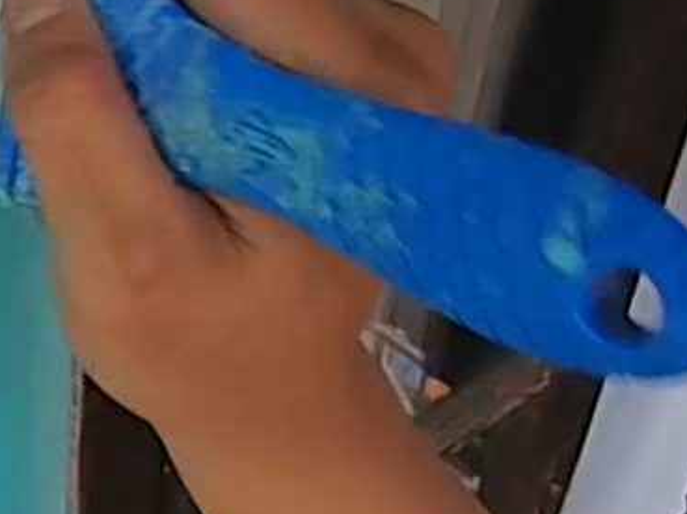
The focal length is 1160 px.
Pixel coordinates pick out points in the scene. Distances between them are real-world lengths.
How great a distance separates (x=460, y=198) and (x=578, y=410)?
70.4 cm

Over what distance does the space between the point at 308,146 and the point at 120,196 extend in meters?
0.03

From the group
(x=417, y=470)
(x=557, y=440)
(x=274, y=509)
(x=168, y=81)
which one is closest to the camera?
(x=168, y=81)

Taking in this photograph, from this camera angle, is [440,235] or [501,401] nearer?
[440,235]

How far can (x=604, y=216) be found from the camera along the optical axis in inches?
6.17

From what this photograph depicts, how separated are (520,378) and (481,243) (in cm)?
60.1

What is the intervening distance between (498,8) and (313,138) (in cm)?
58.7

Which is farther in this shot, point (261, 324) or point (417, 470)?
point (417, 470)

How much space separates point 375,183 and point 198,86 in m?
0.04

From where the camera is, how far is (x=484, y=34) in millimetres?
750

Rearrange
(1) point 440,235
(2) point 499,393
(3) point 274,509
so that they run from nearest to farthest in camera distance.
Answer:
1. (1) point 440,235
2. (3) point 274,509
3. (2) point 499,393

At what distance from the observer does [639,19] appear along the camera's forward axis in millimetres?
632

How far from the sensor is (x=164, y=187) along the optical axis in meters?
0.19

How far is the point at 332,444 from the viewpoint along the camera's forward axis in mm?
242

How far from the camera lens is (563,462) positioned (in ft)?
2.88

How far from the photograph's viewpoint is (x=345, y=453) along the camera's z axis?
0.25 metres

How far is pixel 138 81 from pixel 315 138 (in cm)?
3.7

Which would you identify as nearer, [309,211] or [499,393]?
[309,211]

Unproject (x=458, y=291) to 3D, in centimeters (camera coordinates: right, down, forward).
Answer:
(1.6, 0.5, 16.9)

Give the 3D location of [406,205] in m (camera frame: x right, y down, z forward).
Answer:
(0.009, -0.008, 0.171)

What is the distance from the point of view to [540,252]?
15.8cm

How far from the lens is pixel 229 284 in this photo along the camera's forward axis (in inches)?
7.70

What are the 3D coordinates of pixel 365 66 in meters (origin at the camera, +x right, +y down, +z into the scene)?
(0.004, -0.031, 0.189)
